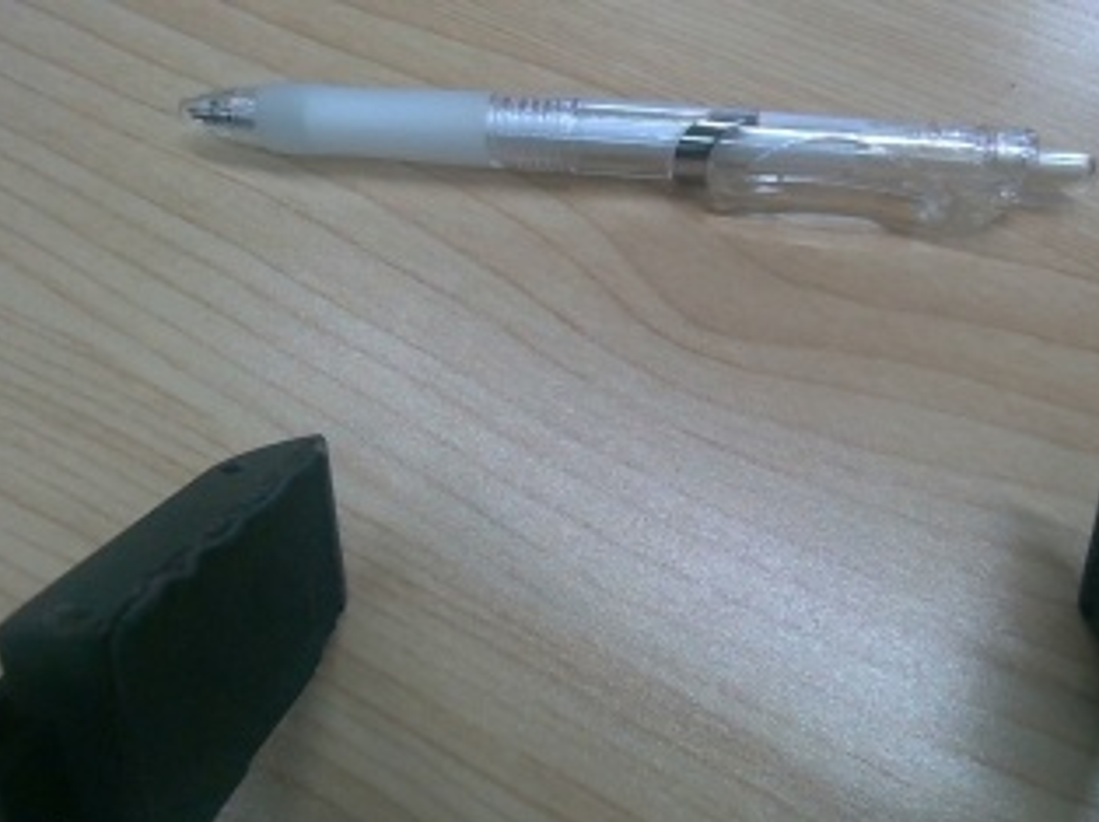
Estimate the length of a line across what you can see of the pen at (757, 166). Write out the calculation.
Physical size: about 14.6 cm
Edges: (196, 125), (1072, 189)
Size in the image = sqrt((1072 - 196)^2 + (189 - 125)^2) = 878 px
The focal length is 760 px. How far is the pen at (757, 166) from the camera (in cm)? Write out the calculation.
Depth = focal length * physical size / size in the image = 760 * 14.6 / 878 = 12.6 cm
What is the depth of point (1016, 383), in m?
0.11
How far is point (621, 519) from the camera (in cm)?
10.2
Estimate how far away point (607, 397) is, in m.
0.11
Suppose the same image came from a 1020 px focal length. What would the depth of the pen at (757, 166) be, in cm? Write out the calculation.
Depth = focal length * physical size / size in the image = 1020 * 14.6 / 878 = 17.0 cm
